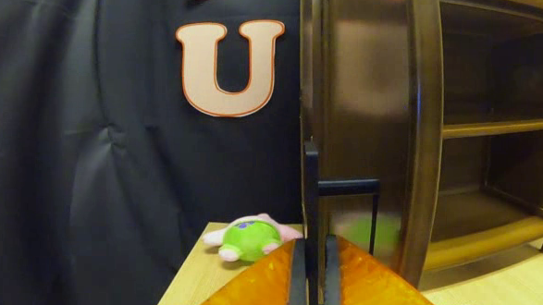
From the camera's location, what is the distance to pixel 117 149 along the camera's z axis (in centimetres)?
81.6

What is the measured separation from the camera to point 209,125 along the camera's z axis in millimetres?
890

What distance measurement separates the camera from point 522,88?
524 mm

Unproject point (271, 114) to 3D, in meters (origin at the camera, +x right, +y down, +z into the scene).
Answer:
(-0.001, -0.128, 0.869)

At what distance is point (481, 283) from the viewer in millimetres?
455

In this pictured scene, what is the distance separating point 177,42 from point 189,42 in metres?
0.044

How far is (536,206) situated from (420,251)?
697mm

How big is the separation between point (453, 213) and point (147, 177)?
2.960 feet

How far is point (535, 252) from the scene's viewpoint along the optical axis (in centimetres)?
48.4

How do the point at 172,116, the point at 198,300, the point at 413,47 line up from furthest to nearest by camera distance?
the point at 172,116, the point at 198,300, the point at 413,47

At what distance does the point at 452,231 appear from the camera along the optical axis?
56.0 centimetres

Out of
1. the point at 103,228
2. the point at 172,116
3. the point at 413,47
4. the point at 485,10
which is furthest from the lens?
the point at 172,116

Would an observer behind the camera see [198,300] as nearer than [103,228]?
Yes

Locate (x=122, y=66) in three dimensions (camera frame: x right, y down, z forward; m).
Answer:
(-0.468, -0.276, 0.794)

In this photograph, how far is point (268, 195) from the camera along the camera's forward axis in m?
0.949

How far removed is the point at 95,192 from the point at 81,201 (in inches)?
2.28

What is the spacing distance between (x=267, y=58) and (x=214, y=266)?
0.652 meters

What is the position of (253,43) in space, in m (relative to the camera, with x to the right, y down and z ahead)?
(-0.058, -0.356, 0.809)

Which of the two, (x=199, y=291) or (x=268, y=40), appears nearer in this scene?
(x=199, y=291)

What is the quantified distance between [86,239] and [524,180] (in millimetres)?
1177

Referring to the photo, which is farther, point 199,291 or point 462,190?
point 462,190

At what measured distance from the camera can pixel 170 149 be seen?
36.34 inches

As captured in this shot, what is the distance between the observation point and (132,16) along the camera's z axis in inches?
30.78
